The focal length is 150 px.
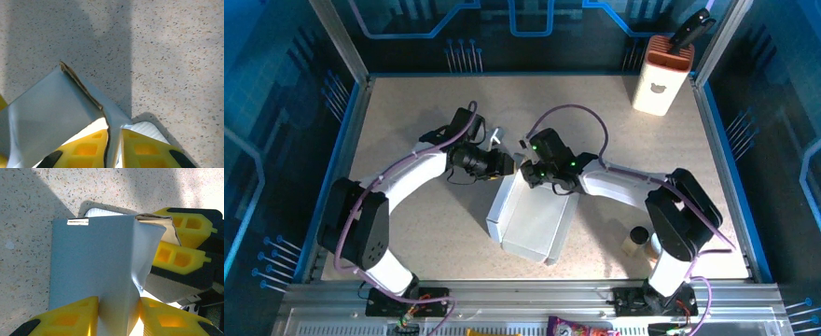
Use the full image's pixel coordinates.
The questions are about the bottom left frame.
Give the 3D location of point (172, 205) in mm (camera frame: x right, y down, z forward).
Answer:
(125, -97, 308)

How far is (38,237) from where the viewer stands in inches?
6.48

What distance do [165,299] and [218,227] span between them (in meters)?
0.065

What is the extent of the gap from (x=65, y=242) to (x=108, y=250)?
0.064 m

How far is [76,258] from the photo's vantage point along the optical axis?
116 millimetres

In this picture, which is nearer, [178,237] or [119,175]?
[178,237]

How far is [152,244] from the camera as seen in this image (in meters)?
0.084

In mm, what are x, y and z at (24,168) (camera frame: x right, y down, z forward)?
(-85, -82, 147)

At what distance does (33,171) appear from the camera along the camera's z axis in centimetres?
15.2

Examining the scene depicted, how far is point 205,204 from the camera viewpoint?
1.335 ft

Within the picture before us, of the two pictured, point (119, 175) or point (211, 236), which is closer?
point (211, 236)

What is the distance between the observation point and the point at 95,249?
93 mm

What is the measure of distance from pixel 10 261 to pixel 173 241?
0.504 feet

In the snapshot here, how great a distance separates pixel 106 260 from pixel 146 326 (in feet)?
0.127

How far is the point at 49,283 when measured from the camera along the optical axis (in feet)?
0.589

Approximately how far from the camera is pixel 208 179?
0.397 meters
